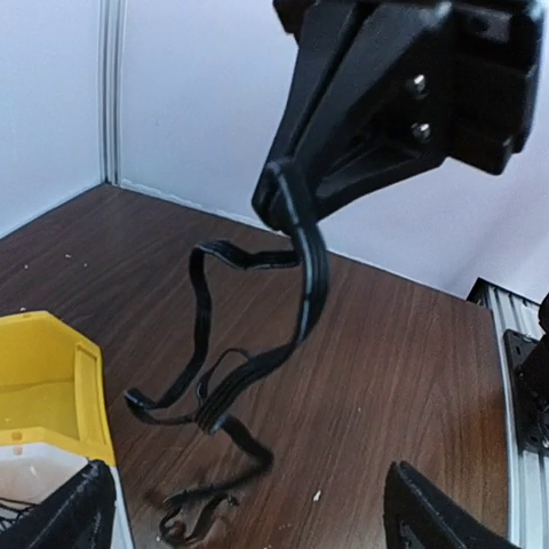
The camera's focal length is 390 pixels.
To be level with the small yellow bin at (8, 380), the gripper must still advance 6.8in.
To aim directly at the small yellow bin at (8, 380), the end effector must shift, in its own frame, down.
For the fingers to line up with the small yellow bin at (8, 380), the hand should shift 8.6in left.
